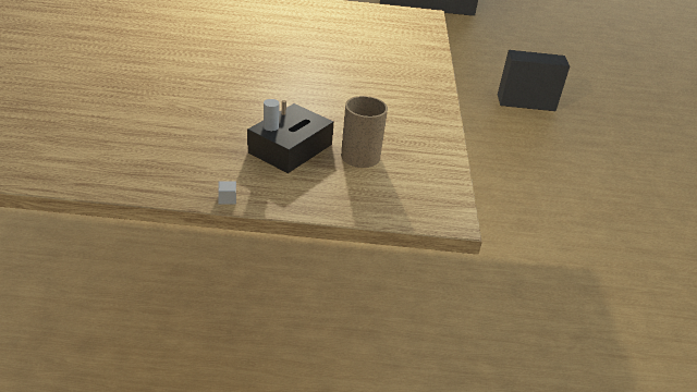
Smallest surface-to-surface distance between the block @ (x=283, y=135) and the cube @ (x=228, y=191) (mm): 100
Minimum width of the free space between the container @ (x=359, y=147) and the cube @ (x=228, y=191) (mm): 208
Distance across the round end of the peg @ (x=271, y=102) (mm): 27
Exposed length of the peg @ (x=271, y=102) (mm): 47
